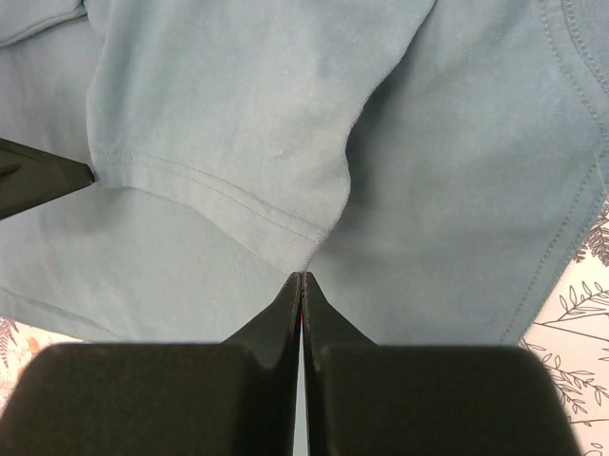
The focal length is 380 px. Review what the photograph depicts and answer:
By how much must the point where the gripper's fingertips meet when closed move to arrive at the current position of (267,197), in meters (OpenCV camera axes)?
(-0.018, -0.038, 0.051)

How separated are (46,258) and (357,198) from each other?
290mm

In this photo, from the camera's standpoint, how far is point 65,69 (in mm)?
260

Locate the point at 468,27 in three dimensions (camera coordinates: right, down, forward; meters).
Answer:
(0.066, -0.083, 0.150)

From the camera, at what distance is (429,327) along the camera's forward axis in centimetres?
18.6

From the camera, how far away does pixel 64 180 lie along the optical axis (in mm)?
221

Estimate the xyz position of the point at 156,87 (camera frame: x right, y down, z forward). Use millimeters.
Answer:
(-87, -85, 218)

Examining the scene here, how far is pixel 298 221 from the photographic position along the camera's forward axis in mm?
194

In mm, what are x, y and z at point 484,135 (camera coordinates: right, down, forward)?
(76, -41, 156)

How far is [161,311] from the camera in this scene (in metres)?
0.272

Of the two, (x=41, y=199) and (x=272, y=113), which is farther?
(x=41, y=199)

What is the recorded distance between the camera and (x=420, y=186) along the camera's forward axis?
172 mm

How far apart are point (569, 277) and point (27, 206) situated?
281mm

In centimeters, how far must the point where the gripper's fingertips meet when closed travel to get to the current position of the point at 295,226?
5.2

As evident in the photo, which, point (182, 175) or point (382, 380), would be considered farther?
point (182, 175)

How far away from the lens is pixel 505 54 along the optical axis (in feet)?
0.482

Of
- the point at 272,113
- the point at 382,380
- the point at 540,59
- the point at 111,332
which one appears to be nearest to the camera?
the point at 382,380

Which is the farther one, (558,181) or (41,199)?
(41,199)

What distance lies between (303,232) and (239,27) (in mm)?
110

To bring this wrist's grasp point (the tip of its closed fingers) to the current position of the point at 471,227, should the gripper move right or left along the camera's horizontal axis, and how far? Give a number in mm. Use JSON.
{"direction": "right", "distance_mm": 76}

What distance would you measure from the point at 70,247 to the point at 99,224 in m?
0.046

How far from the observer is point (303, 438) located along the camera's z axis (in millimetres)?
68

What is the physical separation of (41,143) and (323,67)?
0.246 meters

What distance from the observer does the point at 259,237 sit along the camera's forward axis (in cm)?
21.0

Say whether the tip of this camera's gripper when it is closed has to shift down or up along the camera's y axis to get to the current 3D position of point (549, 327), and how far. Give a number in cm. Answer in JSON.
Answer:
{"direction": "down", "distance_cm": 2.3}

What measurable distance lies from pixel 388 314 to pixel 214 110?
14.5 centimetres

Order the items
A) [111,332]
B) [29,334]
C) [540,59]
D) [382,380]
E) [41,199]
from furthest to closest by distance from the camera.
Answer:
[29,334]
[111,332]
[41,199]
[540,59]
[382,380]
